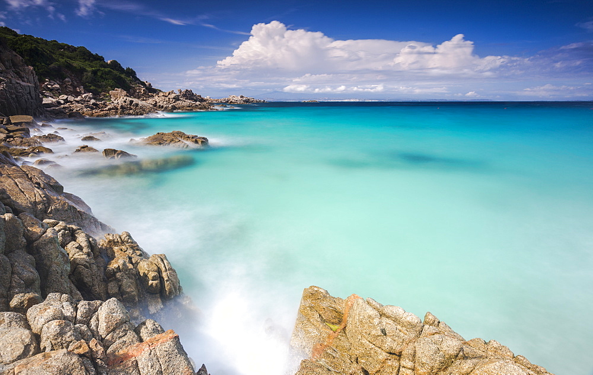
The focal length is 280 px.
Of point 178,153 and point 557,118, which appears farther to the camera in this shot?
point 557,118

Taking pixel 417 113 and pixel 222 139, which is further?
pixel 417 113

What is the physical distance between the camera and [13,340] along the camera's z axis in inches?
133

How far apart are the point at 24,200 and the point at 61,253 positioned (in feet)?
9.64

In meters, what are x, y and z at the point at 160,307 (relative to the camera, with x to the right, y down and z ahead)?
(-3.03, 2.68, 6.28)

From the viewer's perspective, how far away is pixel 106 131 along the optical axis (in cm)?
3397

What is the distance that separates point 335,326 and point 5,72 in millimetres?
41247

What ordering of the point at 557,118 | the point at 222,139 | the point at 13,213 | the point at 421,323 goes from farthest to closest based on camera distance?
the point at 557,118
the point at 222,139
the point at 13,213
the point at 421,323

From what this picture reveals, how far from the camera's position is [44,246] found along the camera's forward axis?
4.99 m

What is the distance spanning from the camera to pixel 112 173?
1680cm

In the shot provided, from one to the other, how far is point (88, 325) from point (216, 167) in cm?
1685

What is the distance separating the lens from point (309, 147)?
94.1 feet

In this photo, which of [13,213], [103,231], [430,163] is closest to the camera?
[13,213]

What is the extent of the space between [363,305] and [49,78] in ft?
241

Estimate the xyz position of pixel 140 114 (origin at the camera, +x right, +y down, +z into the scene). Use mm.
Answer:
(-31229, -14633, 56594)

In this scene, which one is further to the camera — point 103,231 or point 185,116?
point 185,116

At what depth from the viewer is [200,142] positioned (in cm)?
2639

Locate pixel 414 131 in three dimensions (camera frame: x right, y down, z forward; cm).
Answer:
(1659, -785, 3975)

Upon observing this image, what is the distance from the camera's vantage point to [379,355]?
14.5ft

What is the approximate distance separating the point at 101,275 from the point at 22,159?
16.5 meters

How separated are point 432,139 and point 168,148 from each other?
94.3 feet

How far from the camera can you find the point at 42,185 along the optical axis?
26.5 ft

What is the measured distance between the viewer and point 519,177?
18.5m
